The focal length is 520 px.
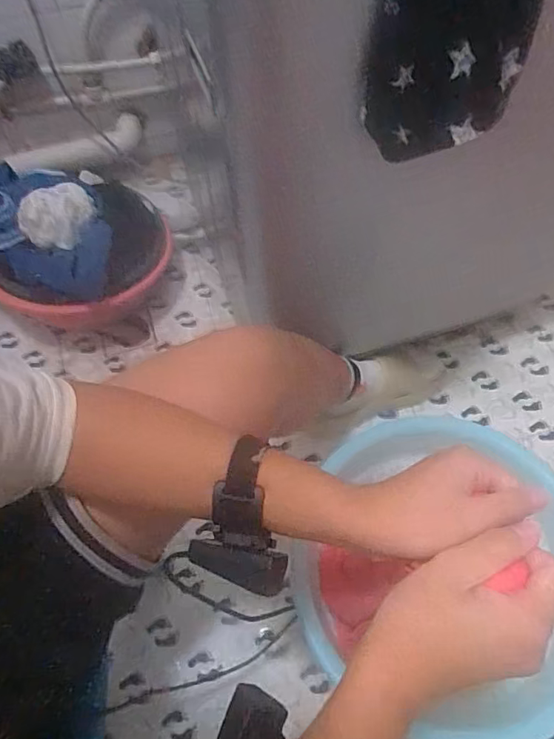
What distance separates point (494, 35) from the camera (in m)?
0.378

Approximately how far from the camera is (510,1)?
363mm

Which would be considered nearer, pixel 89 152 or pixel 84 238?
pixel 84 238

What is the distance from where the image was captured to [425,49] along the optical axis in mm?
387

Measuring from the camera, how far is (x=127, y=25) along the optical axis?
98.4 cm

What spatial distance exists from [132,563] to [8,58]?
102.7 cm

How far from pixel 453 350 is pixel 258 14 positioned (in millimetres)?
664

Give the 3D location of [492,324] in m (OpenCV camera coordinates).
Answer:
(0.417, -0.087, 1.007)

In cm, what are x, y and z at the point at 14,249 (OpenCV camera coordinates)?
(-43.9, -20.0, 86.9)

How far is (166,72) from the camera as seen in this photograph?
3.479 ft

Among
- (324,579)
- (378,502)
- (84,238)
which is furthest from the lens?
(84,238)

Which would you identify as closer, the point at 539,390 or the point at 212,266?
the point at 539,390

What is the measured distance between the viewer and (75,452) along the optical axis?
39.0 cm

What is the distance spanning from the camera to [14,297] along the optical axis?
34.75 inches

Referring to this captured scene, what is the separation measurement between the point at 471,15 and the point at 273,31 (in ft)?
1.966

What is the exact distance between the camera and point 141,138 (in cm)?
122.2

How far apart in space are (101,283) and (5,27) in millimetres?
538

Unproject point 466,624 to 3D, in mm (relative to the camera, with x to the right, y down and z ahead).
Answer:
(105, 142, 289)

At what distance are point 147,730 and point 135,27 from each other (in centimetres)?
118.3

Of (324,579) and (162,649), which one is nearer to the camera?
(324,579)

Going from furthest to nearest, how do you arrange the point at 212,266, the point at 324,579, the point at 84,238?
the point at 212,266
the point at 84,238
the point at 324,579

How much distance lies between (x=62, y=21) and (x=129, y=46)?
12.4 cm

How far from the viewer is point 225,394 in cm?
41.0
